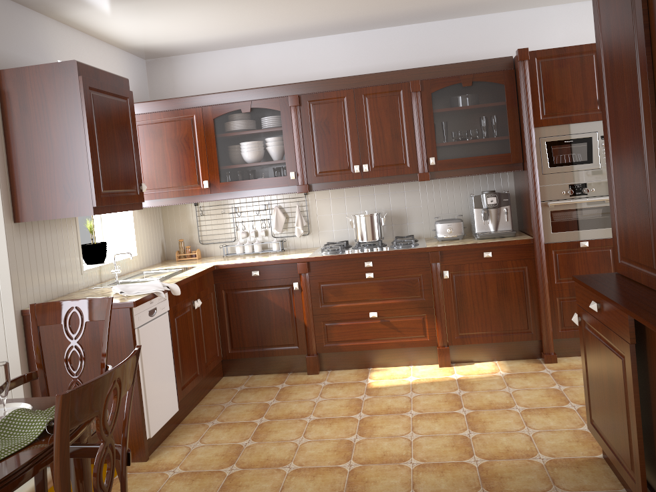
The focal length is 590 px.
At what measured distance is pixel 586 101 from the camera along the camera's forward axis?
3734 millimetres

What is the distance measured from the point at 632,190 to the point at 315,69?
2.87 meters

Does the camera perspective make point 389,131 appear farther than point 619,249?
Yes

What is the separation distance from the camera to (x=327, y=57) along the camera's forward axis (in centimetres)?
450

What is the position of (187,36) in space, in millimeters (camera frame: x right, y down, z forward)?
(-1002, -1491, 4117)

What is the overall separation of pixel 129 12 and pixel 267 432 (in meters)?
2.56

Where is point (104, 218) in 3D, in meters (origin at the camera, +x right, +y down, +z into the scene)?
(-1.64, -0.21, 4.33)

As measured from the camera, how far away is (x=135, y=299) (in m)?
3.02

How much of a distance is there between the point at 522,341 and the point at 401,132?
5.34ft

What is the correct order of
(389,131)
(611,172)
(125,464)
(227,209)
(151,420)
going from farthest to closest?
(227,209)
(389,131)
(151,420)
(611,172)
(125,464)

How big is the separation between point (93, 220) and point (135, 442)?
6.15 feet

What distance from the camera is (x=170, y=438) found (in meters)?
3.32

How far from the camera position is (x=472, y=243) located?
390cm

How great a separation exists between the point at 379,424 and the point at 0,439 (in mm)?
2100

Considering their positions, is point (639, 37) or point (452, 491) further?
point (452, 491)

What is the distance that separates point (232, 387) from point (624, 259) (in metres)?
2.64

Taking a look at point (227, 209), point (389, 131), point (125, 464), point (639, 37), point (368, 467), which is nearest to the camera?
point (125, 464)

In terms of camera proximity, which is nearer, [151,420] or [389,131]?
[151,420]

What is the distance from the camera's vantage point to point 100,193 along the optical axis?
9.87 feet

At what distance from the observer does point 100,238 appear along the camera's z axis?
4.32 m

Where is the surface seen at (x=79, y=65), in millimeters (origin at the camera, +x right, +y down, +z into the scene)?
(-1246, -904, 2909)

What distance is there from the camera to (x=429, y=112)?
3.99 m

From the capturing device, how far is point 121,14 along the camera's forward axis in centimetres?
350
